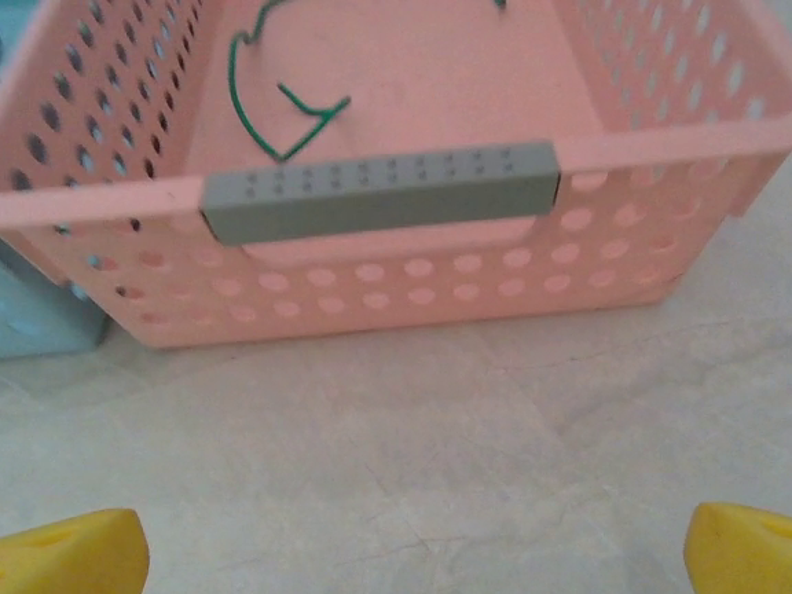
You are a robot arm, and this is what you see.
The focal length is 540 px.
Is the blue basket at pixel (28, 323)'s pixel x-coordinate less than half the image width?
yes
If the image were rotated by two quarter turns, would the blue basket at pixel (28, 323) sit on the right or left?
right
